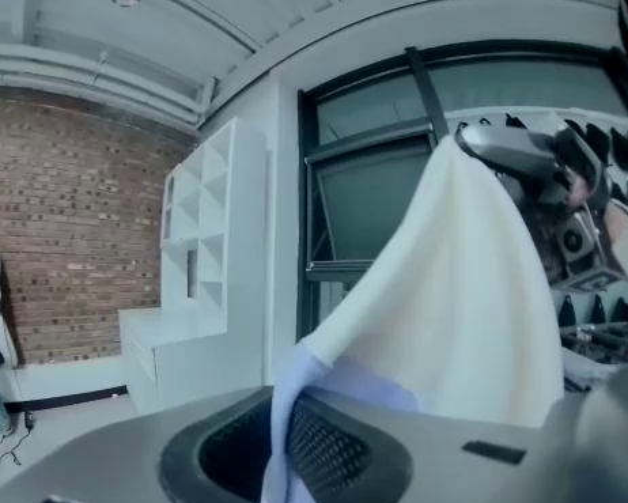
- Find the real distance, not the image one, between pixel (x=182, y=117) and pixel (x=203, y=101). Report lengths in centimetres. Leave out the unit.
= 24
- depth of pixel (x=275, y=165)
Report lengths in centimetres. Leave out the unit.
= 125
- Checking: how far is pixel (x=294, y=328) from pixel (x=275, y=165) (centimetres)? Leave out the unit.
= 107
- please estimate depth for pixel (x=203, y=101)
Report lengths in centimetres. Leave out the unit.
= 151
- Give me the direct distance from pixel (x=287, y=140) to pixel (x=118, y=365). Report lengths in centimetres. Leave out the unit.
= 220
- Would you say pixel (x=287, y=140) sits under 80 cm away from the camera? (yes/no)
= No
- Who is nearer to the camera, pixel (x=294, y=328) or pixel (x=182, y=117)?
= pixel (x=294, y=328)
